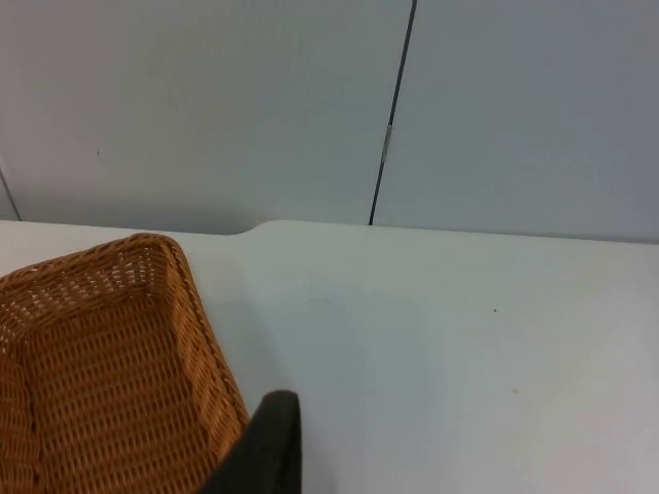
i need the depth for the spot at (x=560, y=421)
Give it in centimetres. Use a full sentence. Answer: Seen from the camera, the spot at (x=560, y=421) lies at a depth of 57.9 centimetres.
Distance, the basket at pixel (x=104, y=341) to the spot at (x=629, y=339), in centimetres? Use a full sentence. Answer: Measured in 3D, the distance from the basket at pixel (x=104, y=341) to the spot at (x=629, y=339) is 51.8 centimetres.
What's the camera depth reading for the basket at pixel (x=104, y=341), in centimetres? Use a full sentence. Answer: Relative to the camera, the basket at pixel (x=104, y=341) sits at a depth of 58.2 centimetres.
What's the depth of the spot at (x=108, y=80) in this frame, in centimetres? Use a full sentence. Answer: The spot at (x=108, y=80) appears at a camera distance of 57.4 centimetres.
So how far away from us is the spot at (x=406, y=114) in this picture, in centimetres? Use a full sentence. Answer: Seen from the camera, the spot at (x=406, y=114) lies at a depth of 59.5 centimetres.
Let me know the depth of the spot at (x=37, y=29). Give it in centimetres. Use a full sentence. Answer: From the viewpoint of this photo, the spot at (x=37, y=29) is 53.3 centimetres away.
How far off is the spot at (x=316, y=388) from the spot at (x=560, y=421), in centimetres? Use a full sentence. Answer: Going straight from the spot at (x=560, y=421) to the spot at (x=316, y=388) covers 22.5 centimetres.
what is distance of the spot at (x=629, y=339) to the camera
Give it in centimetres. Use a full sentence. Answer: The estimated depth of the spot at (x=629, y=339) from the camera is 64.7 centimetres.
